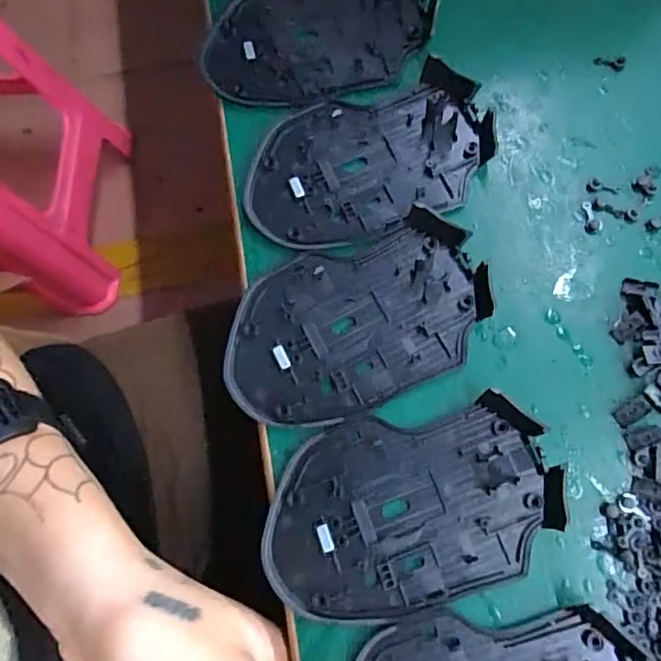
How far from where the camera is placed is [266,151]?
265 mm

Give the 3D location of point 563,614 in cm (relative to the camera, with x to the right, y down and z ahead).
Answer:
(8.7, 10.6, 20.4)

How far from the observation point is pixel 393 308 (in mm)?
241

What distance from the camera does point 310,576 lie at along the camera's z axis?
0.714ft

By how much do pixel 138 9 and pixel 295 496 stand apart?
1740mm

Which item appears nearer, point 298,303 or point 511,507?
point 511,507

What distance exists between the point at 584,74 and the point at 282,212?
15.9cm

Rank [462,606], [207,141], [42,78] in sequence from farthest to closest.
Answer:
[207,141], [42,78], [462,606]

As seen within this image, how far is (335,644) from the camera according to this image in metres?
0.21

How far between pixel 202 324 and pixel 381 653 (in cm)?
28.0

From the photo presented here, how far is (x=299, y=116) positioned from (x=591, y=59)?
0.14 m

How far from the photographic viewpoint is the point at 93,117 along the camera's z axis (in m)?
1.04

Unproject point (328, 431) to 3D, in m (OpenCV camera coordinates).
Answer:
(-0.001, 0.041, 0.230)

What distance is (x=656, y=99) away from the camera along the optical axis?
250 mm

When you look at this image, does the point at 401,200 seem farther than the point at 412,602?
Yes

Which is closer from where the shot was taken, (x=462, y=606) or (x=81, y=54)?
(x=462, y=606)

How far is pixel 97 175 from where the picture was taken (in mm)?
1127

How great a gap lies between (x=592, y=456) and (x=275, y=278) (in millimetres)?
153

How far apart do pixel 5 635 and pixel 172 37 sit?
1.69 m

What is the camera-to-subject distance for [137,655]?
20.1 centimetres

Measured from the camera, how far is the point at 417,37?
266 millimetres

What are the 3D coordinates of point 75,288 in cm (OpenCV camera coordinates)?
(-43.8, -7.3, 98.9)

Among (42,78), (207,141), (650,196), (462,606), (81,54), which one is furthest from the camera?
(81,54)
